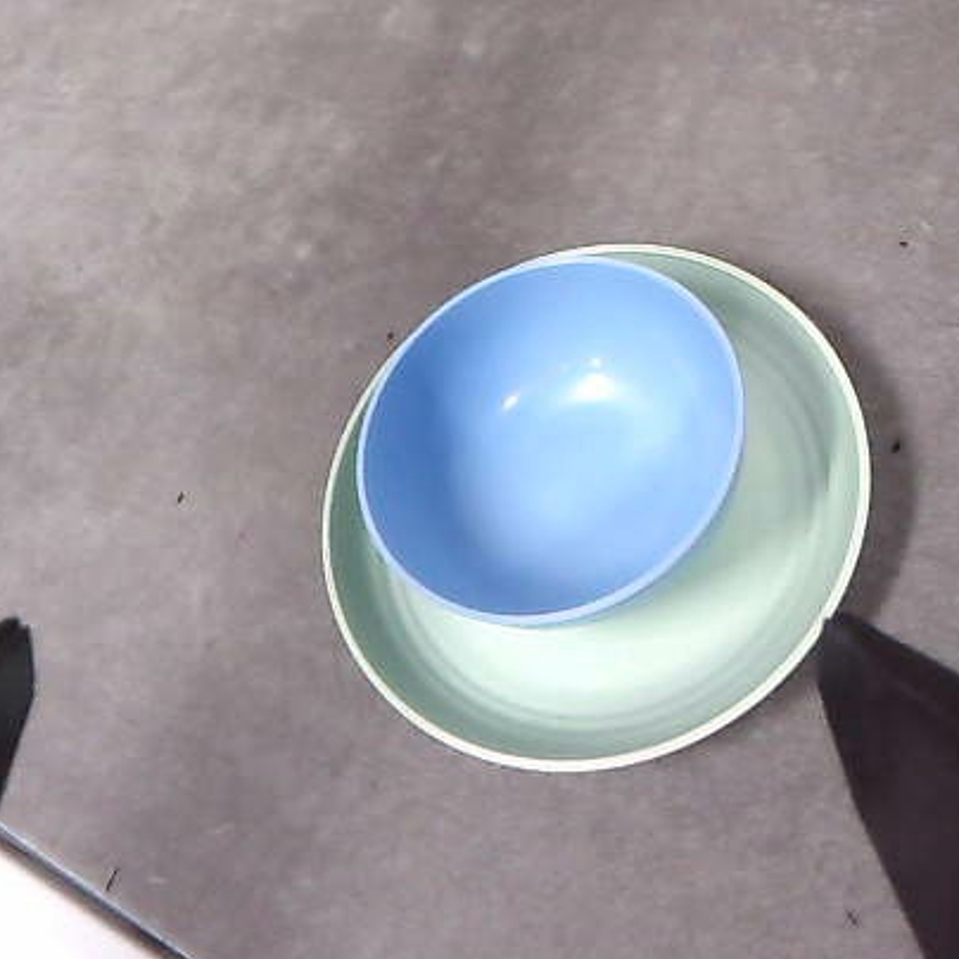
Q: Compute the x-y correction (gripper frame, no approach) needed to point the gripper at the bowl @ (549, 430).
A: right by 1.9 inches, down by 3.7 inches
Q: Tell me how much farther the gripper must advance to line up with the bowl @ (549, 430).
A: 11.1 inches
